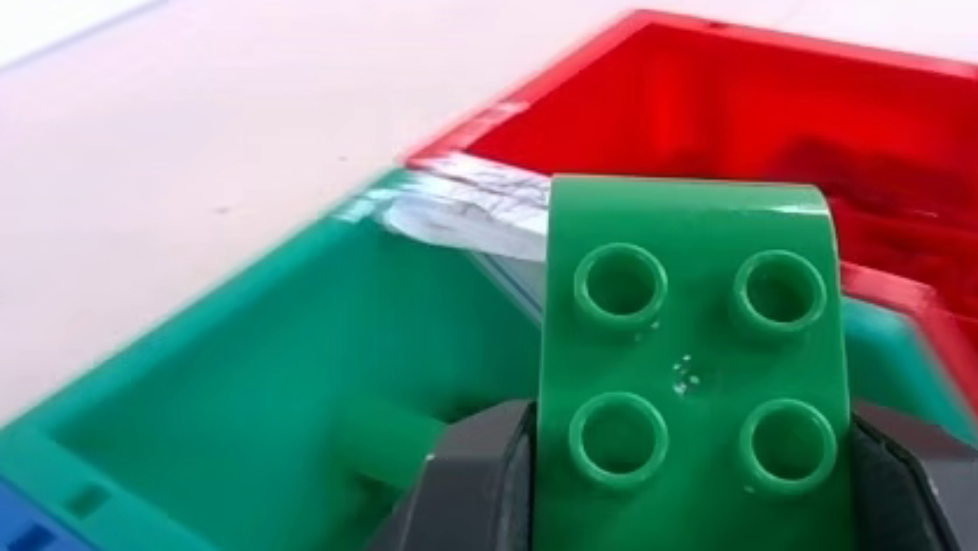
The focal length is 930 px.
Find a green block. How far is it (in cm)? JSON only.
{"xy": [692, 510], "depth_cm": 9.0}
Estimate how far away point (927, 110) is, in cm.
27.2
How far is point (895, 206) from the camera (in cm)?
28.5
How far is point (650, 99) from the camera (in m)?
0.299
